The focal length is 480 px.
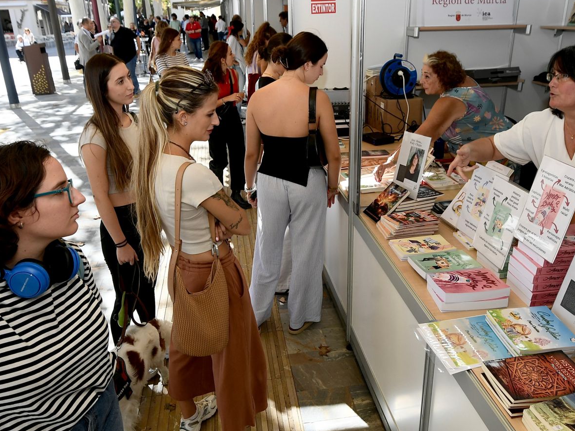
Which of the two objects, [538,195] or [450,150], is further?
[450,150]

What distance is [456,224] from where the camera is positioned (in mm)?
2254

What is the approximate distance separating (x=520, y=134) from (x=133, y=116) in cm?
187

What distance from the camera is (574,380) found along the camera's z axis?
1.30m

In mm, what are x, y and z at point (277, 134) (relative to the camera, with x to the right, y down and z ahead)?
(-58, -432, 2573)

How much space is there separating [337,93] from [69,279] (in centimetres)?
358

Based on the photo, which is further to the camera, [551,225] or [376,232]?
[376,232]

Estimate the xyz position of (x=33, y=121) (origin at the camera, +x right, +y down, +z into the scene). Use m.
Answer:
(-4.77, -1.77, 8.57)

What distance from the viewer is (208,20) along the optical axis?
64.0 feet

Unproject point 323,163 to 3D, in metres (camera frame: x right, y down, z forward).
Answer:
(0.19, -0.29, 2.69)

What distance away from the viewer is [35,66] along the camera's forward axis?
1060cm

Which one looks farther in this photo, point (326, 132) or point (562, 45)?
point (562, 45)

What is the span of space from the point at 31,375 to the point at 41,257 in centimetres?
27

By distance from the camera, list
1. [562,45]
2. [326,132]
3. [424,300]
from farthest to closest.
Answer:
[562,45] → [326,132] → [424,300]

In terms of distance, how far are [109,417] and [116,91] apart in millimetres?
1491

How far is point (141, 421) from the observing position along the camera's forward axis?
245 cm

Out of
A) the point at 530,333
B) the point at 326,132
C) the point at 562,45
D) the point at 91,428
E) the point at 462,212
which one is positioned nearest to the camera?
the point at 91,428

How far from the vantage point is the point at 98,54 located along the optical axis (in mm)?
2286

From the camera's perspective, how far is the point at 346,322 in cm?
300

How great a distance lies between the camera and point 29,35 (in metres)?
13.8

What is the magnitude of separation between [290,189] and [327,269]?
1.07 metres

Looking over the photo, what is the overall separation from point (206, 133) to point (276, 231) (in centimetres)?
113

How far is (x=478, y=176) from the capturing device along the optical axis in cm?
209
